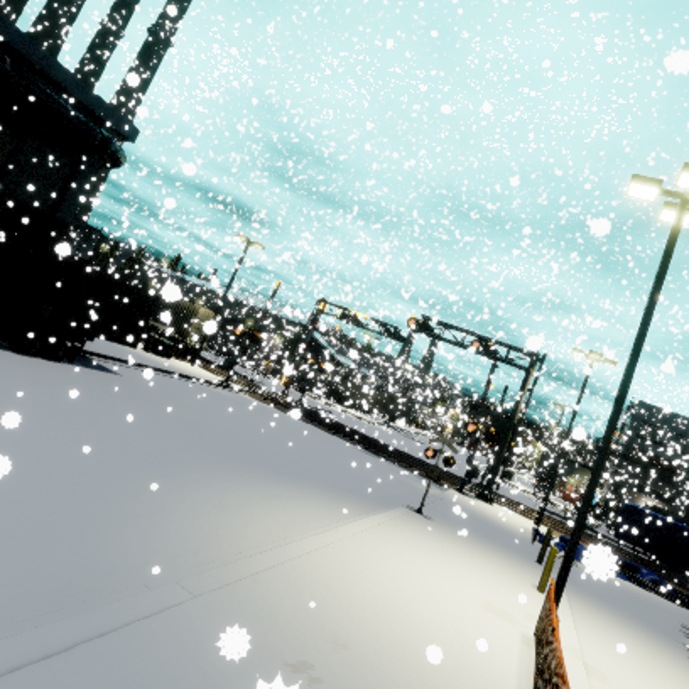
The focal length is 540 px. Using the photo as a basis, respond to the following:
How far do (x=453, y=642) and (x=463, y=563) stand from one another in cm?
574

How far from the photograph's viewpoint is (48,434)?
11.6 m

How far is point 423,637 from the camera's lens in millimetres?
8524

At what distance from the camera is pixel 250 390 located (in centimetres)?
3827

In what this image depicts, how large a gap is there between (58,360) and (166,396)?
437 centimetres

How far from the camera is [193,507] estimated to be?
428 inches

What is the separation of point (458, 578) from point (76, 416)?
994 centimetres

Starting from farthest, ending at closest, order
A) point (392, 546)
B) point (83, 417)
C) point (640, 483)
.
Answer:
point (640, 483), point (83, 417), point (392, 546)

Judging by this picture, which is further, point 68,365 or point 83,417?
point 68,365

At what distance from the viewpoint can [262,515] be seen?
12.2 meters

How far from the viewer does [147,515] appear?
9.53 m

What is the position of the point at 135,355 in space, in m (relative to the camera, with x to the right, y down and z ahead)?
(-11.44, 0.47, 30.46)

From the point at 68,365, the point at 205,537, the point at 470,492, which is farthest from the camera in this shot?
the point at 470,492

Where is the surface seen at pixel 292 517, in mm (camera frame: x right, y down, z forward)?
(-1163, 3941, 12999)

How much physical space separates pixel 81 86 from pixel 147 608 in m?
24.1

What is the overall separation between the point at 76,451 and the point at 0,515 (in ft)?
12.8

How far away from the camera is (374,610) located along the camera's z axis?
8760mm

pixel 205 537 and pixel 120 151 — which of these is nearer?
pixel 205 537

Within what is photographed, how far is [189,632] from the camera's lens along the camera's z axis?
6088mm

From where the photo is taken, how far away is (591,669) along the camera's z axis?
425 inches

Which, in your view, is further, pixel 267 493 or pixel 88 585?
pixel 267 493

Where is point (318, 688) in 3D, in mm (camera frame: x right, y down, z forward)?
(-259, 3581, 6070)

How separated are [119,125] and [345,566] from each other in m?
23.8
